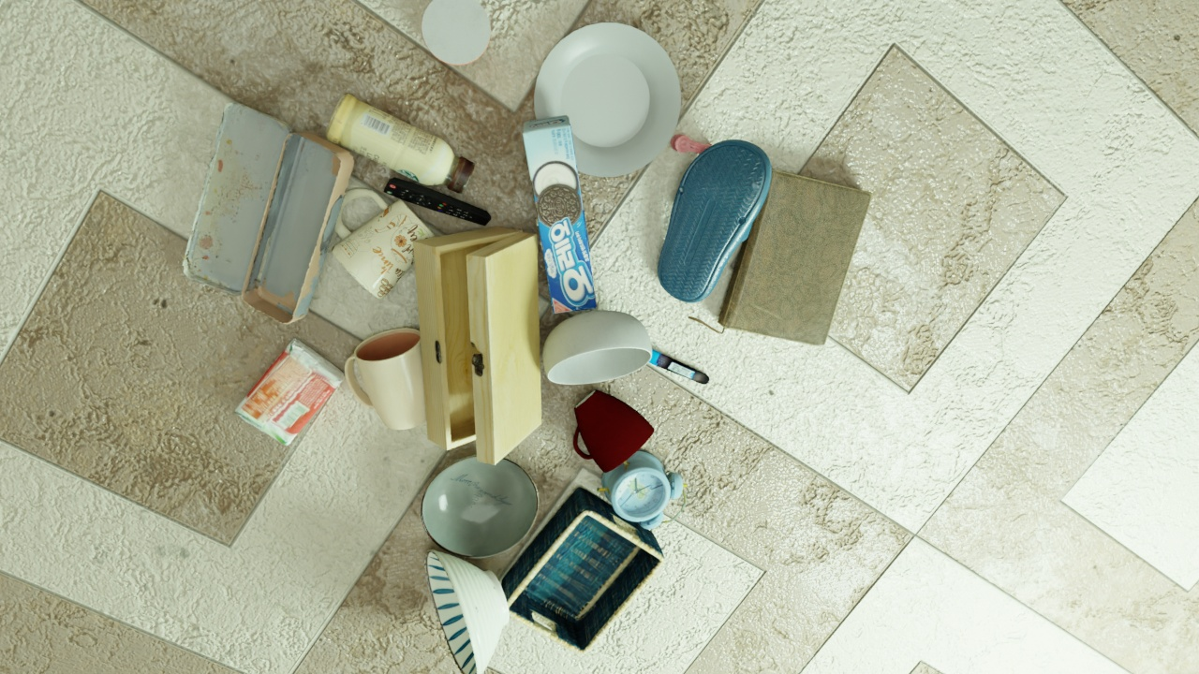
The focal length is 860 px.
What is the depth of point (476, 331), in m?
0.947
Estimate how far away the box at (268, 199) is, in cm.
96.0
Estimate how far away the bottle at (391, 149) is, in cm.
96.9
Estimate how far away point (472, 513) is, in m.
1.094
